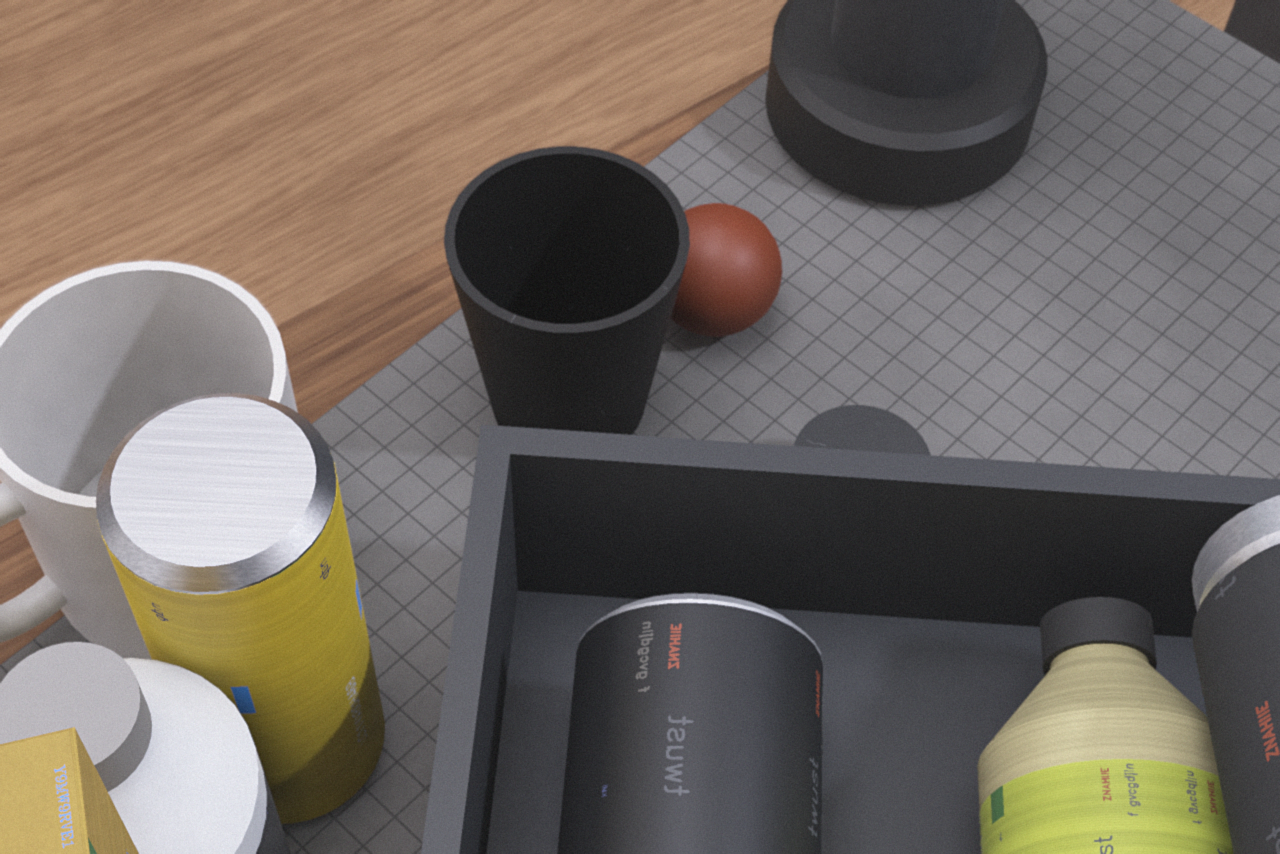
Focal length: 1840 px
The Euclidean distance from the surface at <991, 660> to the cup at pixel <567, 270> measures 18 centimetres.
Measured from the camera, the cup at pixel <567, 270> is 58 centimetres away.
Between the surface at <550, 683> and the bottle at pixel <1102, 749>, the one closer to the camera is the bottle at pixel <1102, 749>.
